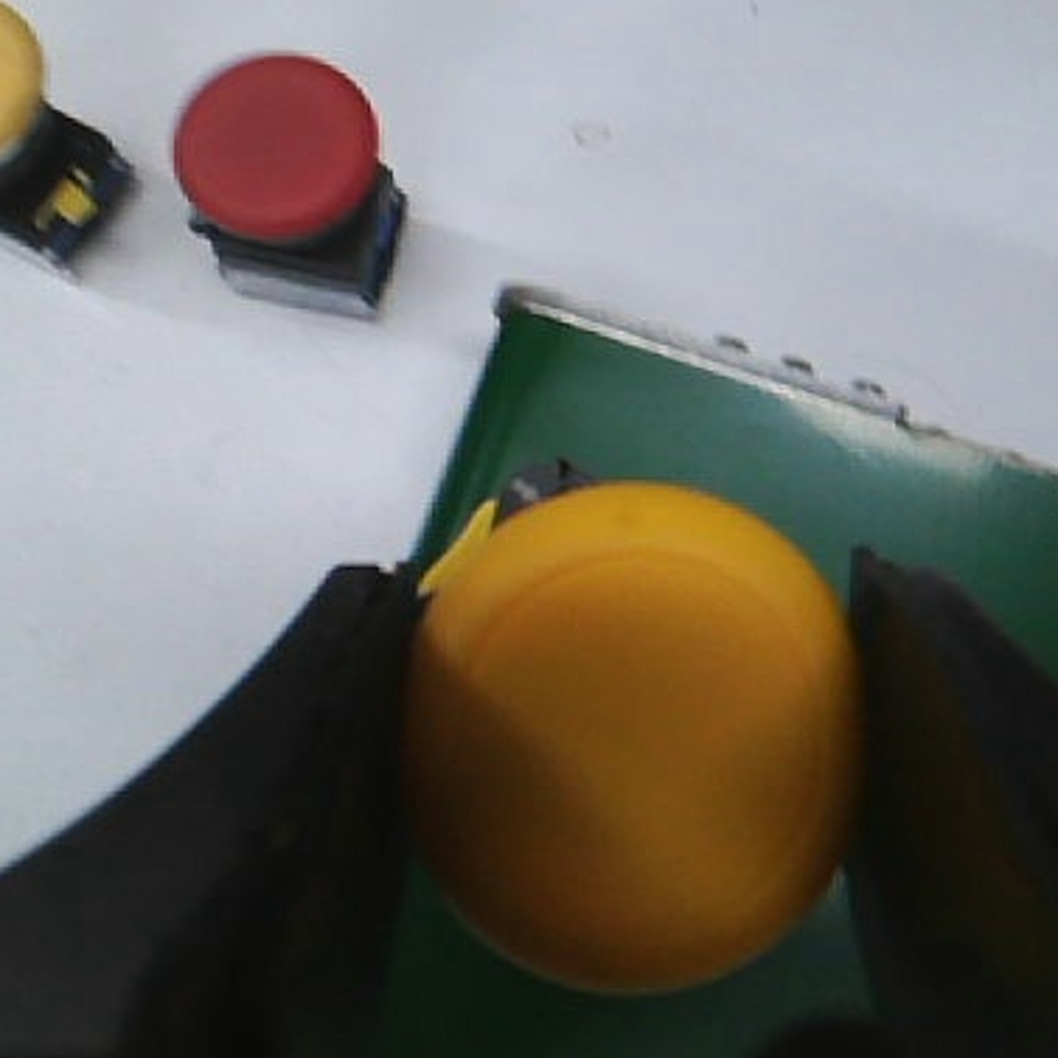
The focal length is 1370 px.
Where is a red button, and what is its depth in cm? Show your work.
Location: (276, 138)
Edges: (175, 148), (377, 148)
Apparent span = 377 - 175 = 202 px
Real span: about 3.7 cm
Depth = focal length * real span / apparent span = 1370 * 3.7 / 202 = 25.1 cm
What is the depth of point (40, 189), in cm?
29.0
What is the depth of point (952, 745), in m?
0.095
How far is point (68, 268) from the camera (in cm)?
31.7
